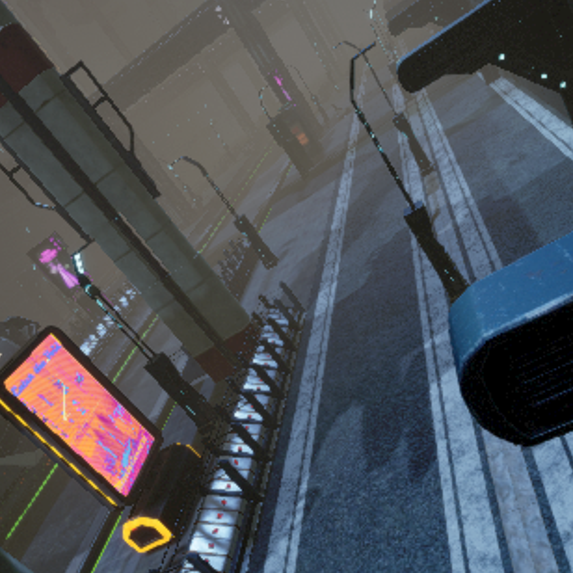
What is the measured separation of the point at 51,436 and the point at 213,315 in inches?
265

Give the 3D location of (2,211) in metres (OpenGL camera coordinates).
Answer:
(-24.33, 6.01, -56.12)

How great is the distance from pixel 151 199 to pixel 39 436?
730 centimetres

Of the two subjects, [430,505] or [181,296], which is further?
[181,296]

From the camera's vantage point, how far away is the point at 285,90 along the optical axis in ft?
152

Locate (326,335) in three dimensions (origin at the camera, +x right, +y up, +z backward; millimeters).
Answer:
(1191, -1471, -16776)

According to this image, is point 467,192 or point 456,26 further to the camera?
point 467,192

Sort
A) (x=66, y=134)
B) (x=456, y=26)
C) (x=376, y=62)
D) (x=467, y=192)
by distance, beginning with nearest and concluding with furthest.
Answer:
1. (x=456, y=26)
2. (x=66, y=134)
3. (x=467, y=192)
4. (x=376, y=62)

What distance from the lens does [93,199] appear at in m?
16.5

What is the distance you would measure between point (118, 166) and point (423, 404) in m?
10.0

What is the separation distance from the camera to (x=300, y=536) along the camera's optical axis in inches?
398

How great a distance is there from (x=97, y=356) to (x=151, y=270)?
17.6 meters

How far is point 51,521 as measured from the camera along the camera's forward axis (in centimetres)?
2075

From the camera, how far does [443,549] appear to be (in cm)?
791

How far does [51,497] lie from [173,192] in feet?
122

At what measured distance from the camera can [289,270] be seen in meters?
24.4

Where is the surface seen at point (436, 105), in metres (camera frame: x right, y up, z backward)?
(8.38, 9.69, -33.72)

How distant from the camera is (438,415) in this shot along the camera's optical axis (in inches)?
418

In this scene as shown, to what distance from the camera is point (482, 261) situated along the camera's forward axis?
48.4 feet

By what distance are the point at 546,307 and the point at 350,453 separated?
9.34m

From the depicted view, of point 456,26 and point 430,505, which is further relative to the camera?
point 456,26

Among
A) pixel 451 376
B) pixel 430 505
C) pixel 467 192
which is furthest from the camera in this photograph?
pixel 467 192

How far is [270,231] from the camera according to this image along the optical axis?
32642mm
